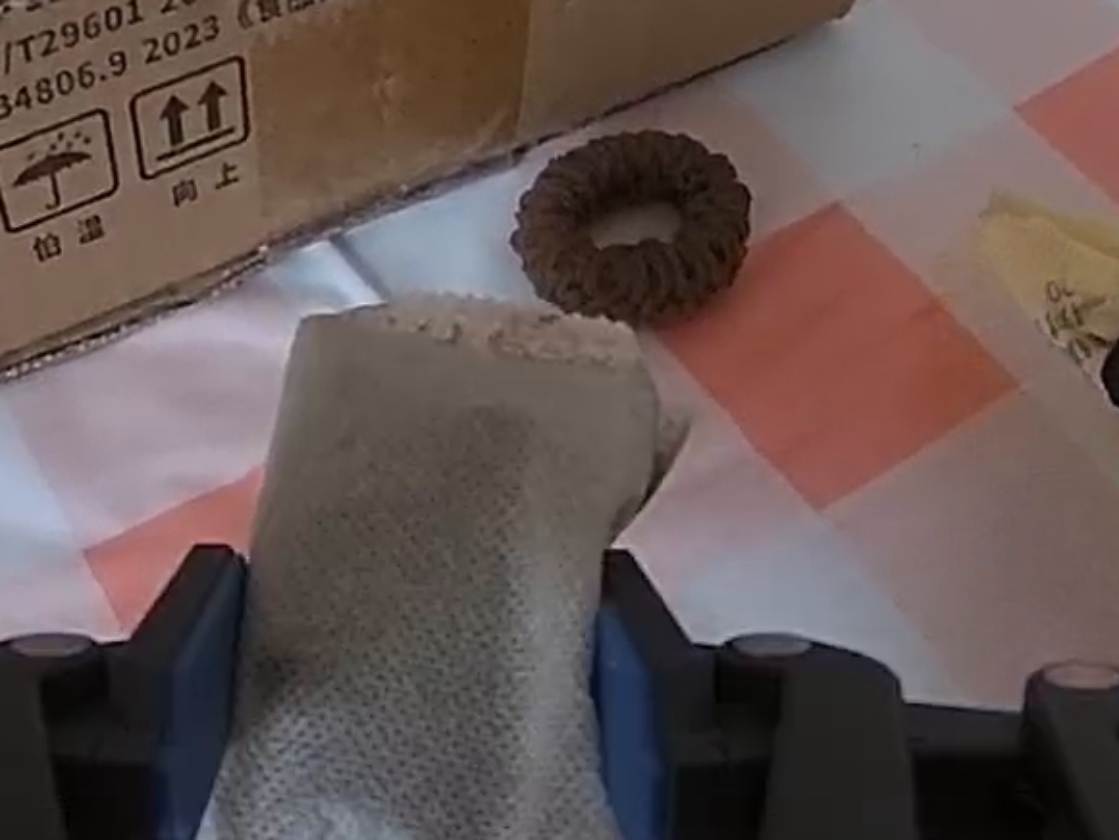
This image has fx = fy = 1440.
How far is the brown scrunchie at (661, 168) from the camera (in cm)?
26.9
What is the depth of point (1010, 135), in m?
0.31
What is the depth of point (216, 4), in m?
0.22
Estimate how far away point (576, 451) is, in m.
0.15
